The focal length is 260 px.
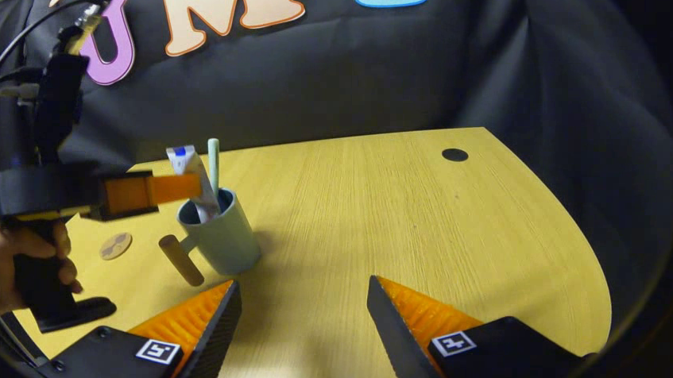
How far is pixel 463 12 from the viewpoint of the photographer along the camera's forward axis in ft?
1.27

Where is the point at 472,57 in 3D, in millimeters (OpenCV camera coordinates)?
(338, -341, 464)

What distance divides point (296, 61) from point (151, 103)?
449 millimetres

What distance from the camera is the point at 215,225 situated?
9.93 inches

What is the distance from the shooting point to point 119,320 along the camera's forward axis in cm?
20.7

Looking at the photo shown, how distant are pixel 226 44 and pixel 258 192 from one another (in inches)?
15.83

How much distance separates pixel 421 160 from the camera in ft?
1.58

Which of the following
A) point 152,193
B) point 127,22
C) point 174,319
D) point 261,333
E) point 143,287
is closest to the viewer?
point 174,319

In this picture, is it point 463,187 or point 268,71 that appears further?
point 268,71

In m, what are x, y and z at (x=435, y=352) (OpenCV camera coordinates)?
(0.041, 0.072, 0.074)

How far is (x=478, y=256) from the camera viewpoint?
27.3 cm

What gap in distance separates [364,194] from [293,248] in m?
0.15

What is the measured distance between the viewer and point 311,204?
41.7cm

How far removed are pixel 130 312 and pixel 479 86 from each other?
2.798 feet

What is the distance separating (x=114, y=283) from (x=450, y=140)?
73.2cm

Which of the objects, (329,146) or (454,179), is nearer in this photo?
(454,179)

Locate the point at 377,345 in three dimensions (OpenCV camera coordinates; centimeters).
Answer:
(4.6, 17.3, 20.2)

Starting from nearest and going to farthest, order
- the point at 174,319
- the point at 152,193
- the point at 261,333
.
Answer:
the point at 174,319, the point at 152,193, the point at 261,333

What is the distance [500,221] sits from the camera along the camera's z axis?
31.1 centimetres

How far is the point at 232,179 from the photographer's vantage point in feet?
1.74

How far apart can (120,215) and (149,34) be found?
63.1cm

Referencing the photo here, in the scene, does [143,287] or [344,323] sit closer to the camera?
[344,323]

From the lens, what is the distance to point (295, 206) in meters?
0.42
